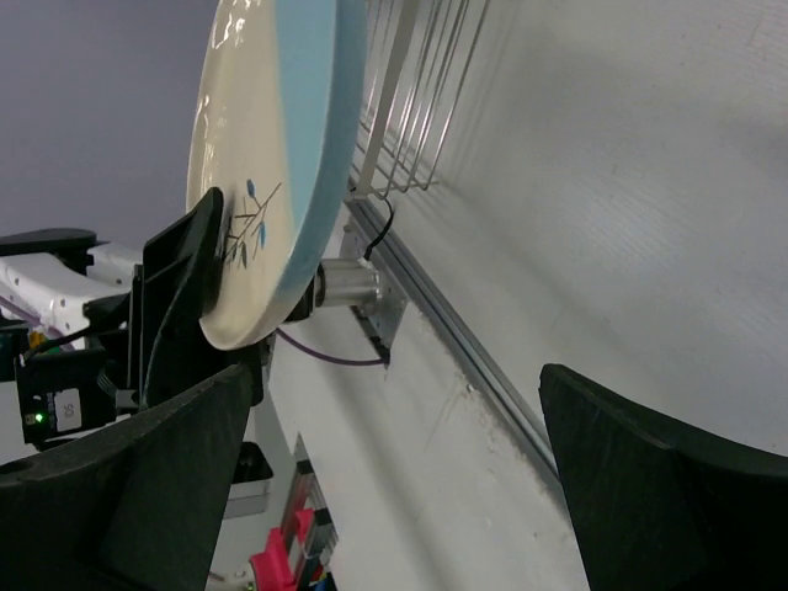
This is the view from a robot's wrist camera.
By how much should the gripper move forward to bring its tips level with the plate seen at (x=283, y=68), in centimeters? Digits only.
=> 11.8
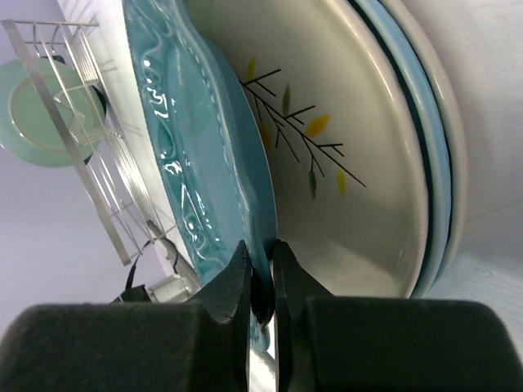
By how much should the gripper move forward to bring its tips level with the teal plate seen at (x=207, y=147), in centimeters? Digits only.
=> 7.2
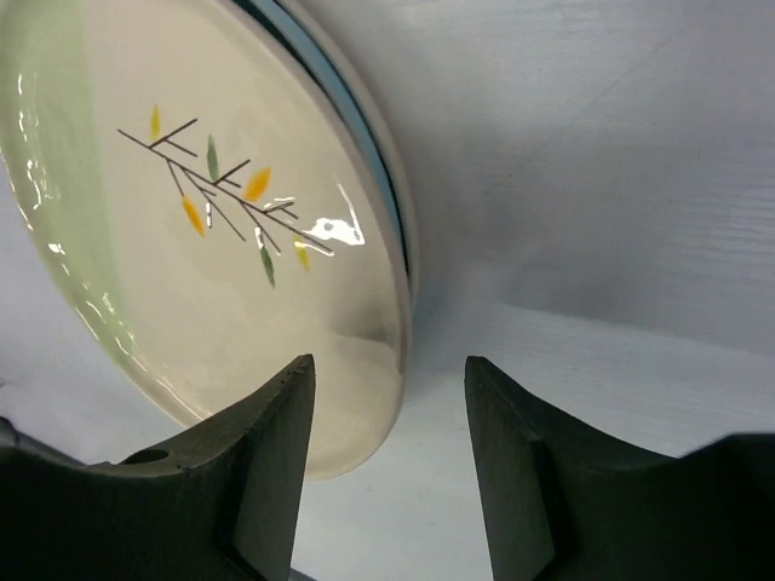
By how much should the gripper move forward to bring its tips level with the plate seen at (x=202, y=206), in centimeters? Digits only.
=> 6.7
